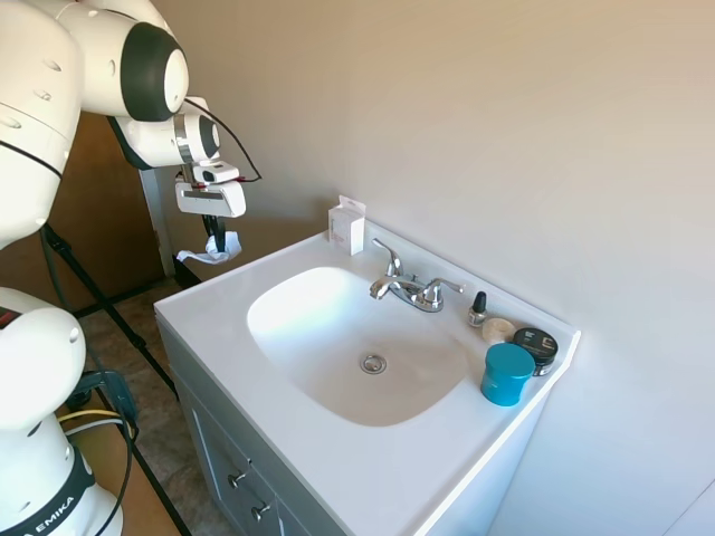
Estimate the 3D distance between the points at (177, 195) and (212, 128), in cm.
24.7
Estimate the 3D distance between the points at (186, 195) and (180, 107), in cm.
21.7
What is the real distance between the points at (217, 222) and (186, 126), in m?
0.25
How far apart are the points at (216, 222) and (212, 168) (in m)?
0.13
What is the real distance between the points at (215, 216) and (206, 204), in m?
0.03
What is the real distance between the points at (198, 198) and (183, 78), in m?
0.39
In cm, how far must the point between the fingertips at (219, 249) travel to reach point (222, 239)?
2.9
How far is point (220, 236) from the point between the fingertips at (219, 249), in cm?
3.8
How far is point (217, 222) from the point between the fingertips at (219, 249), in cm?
7.5
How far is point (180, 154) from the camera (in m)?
0.84
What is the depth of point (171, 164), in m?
0.87
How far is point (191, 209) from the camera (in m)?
1.03
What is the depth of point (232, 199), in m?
0.95
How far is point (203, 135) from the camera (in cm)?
84.0
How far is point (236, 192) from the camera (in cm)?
95.3
